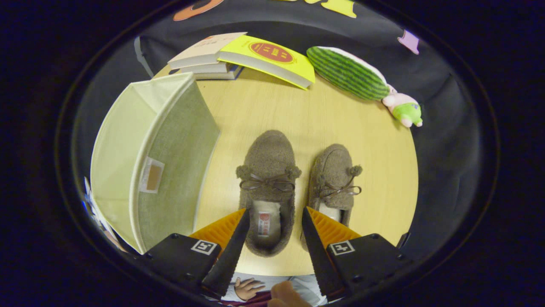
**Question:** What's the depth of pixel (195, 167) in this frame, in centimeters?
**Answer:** Approximately 20.6cm.

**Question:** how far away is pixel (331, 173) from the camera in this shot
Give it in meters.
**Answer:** The depth is 0.215m.

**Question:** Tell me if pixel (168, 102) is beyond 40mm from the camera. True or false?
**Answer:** true

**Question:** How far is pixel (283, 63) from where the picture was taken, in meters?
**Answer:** The depth is 0.286m.

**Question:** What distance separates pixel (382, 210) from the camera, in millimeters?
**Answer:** Depth: 262mm.

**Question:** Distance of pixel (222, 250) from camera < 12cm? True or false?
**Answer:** true

